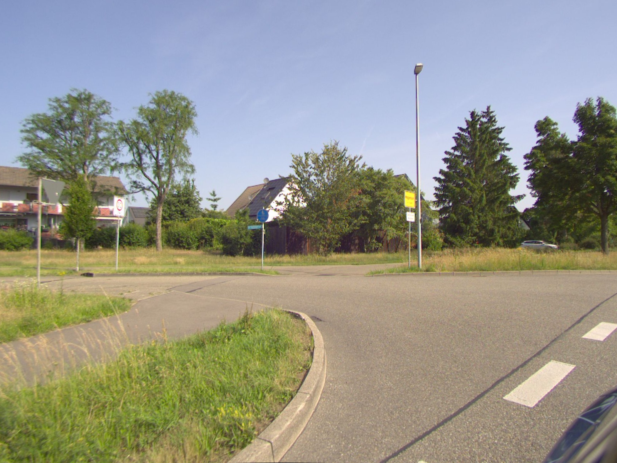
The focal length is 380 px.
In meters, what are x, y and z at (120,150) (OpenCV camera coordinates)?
(-15.29, -6.31, 30.05)

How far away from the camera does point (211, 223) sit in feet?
133

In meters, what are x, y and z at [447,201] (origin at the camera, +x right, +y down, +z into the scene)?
(15.73, -3.25, 44.64)

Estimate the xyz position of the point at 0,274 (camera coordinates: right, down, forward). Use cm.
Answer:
(-1454, 195, 1715)

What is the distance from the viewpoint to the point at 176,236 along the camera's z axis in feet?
112

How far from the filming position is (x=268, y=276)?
15362 mm

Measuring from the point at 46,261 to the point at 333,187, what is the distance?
1866cm

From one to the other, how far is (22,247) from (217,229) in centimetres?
1713

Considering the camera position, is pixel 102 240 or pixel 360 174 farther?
pixel 102 240

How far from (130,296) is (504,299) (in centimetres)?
863

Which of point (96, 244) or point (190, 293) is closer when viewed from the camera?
point (190, 293)

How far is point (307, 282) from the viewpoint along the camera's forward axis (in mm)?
12574

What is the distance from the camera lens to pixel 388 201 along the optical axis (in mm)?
29833

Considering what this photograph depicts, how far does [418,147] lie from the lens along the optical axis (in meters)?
16.9

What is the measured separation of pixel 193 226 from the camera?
36826mm

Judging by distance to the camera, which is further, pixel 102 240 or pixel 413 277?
pixel 102 240

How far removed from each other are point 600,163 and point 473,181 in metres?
14.0

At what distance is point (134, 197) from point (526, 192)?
3859 centimetres

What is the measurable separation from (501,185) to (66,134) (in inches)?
1650

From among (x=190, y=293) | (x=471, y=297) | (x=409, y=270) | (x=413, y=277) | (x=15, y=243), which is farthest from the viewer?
(x=15, y=243)

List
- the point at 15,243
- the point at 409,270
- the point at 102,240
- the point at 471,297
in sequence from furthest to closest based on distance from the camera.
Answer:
the point at 102,240, the point at 15,243, the point at 409,270, the point at 471,297

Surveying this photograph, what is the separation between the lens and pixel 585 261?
16702 millimetres

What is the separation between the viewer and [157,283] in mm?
13178
